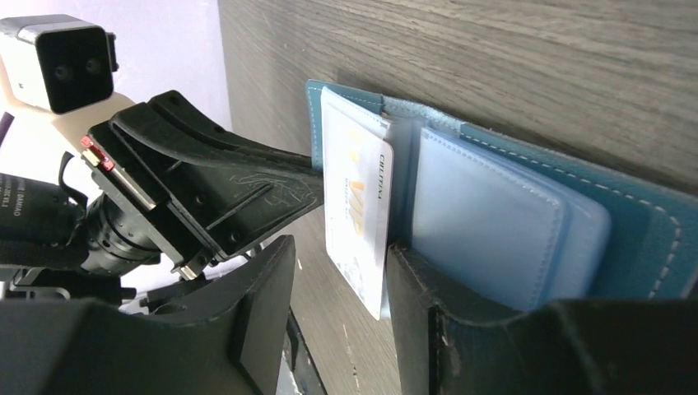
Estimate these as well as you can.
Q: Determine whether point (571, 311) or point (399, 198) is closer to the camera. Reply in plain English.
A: Point (571, 311), I think.
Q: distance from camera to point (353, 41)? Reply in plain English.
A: It's roughly 162 mm from the lens.
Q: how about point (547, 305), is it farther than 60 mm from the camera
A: No
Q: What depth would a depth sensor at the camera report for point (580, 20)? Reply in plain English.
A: 73 mm or so.
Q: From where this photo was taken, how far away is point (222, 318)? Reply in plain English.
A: About 64 mm from the camera.
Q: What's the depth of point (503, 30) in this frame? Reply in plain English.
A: It's roughly 90 mm from the lens.
